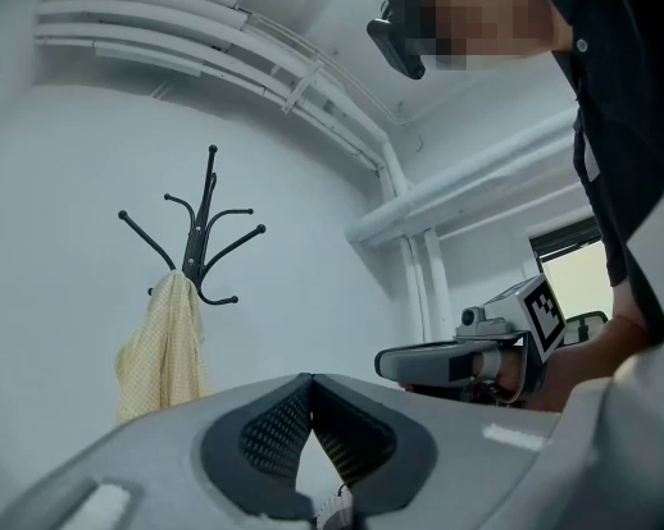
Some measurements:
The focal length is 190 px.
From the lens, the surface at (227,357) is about 0.69 m away.
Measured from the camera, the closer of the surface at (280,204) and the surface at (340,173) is the surface at (280,204).
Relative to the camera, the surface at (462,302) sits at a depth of 1.23 m.
